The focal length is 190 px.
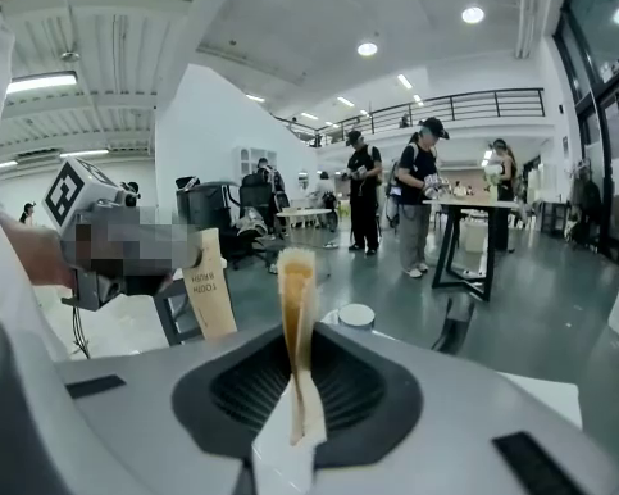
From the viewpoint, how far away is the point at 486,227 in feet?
7.089

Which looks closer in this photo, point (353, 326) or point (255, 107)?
point (353, 326)

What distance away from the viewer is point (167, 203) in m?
2.278

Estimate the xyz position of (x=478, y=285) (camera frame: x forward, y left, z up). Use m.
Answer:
(1.449, -1.551, -0.377)

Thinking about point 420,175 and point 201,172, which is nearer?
point 420,175

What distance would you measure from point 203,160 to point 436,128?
3469 millimetres

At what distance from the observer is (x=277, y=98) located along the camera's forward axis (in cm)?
735.4

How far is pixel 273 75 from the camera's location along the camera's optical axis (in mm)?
5711

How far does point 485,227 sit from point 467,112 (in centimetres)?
425.4

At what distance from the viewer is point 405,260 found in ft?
6.182

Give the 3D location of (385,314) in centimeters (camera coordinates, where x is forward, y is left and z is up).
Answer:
(130.2, -53.5, -48.3)

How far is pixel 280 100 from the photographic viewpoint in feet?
24.316

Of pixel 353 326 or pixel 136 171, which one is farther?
pixel 136 171

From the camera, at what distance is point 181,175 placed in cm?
264.3

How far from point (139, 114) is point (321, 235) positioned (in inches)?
170.31

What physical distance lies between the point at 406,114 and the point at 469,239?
5128 mm

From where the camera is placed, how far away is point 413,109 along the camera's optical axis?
479.3 centimetres
